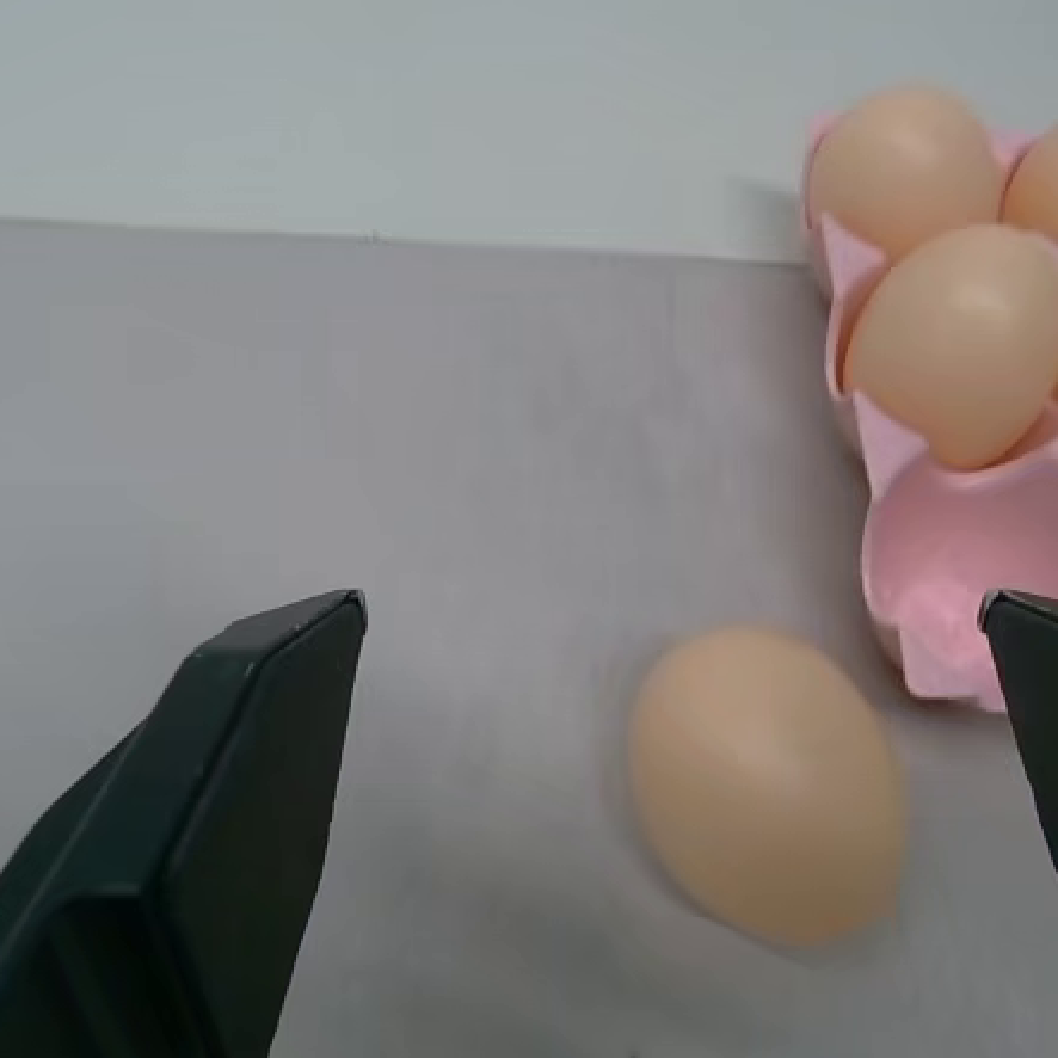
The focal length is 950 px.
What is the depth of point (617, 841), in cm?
15.4
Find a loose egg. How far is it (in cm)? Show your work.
Pixel: (765, 784)
Endpoints: (767, 629), (767, 942)
Apparent span = 942 - 629 = 313 px
Actual span ≈ 4.9 cm
Depth = focal length × actual span / apparent span = 950 × 4.9 / 313 = 14.9 cm
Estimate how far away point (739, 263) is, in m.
0.232
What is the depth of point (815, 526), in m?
0.194
